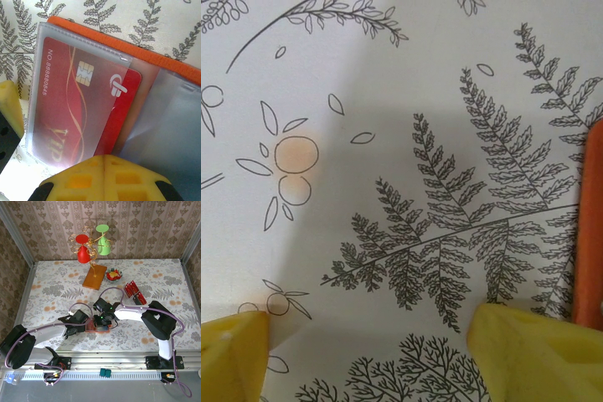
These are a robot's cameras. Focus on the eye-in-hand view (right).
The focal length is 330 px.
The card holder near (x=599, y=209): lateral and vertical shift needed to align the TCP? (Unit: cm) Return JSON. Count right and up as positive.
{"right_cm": 5.9, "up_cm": 3.3}
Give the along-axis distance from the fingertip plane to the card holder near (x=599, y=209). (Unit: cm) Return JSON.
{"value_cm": 0.7}
